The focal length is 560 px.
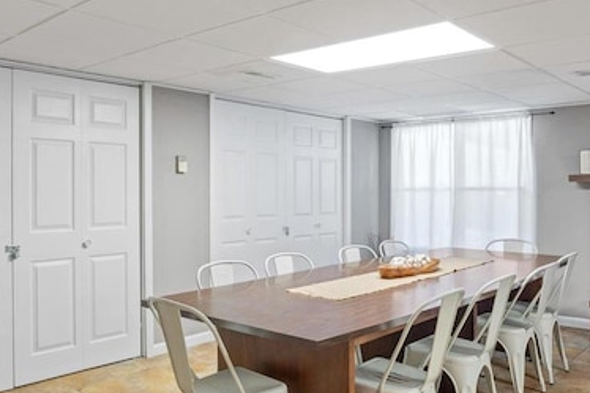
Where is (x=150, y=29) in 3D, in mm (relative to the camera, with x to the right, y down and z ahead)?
(-753, -874, 2923)

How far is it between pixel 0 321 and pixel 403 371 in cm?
270

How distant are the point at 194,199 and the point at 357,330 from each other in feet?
9.25

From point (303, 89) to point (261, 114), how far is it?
87 centimetres

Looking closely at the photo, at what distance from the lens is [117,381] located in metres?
3.94

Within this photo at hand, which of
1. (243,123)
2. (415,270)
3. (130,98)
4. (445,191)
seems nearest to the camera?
(415,270)

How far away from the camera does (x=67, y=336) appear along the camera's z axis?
13.3 feet

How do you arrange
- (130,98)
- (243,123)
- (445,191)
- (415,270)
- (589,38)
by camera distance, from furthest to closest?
(445,191) → (243,123) → (130,98) → (415,270) → (589,38)

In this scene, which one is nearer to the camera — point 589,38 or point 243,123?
point 589,38

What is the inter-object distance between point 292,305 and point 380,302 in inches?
17.8

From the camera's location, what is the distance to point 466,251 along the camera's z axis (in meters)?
5.12

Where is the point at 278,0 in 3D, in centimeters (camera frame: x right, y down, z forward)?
(-7, -86, 246)

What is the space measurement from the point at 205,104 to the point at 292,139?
116cm

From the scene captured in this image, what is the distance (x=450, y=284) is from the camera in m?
3.32

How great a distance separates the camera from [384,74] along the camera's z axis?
4.00 metres

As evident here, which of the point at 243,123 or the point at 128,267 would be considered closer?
the point at 128,267

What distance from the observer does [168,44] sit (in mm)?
3245

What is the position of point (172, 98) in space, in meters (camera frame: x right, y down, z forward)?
(-1.01, -0.81, 4.62)

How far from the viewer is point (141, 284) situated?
447cm

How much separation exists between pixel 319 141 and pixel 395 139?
44.9 inches

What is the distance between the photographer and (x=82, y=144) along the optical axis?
13.5 feet

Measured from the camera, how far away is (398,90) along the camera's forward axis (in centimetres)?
461

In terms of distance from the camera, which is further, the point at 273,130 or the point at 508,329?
the point at 273,130
